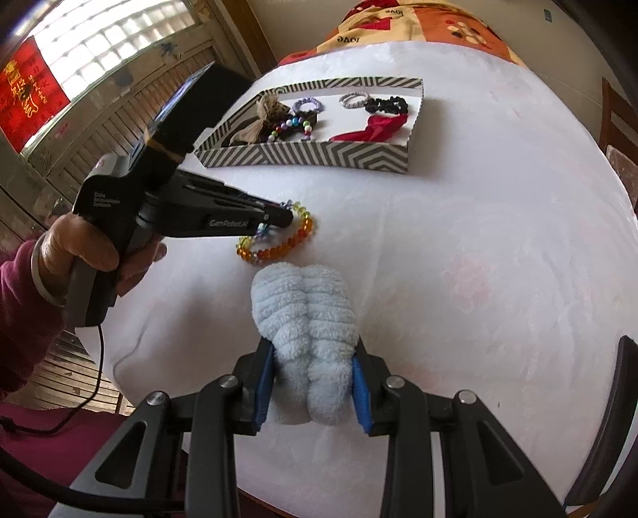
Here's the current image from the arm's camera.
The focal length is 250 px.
Say the depth of the pale blue fluffy scrunchie at (307, 318). (in cm) Digits only.
10.5

What's the depth to the point at (350, 384)? (in cm) Digits only.
9.1

If you measured straight from the point at (473, 244) to the pale blue fluffy scrunchie at (307, 318) with a ruler, what would you get? (in cm) Digits only.
16.0

